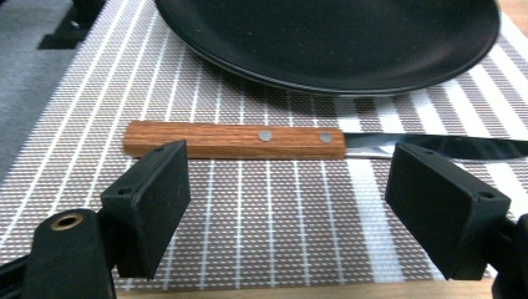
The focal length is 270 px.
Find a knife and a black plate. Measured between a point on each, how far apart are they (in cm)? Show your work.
Knife: at (234, 141), depth ≈ 11.9 cm
Black plate: at (330, 37), depth ≈ 16.9 cm
Difference in the image plane ≈ 8.6 cm
Depth difference = 16.9 − 11.9 = 5.0 cm
Total distance = √(difference in the image plane² + depth difference²) = √(8.6² + 5.0²) = 9.9 cm
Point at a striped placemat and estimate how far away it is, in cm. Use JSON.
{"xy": [268, 212], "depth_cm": 11.2}
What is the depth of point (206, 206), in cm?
11.3
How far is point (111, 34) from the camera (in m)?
0.177
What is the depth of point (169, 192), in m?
0.076
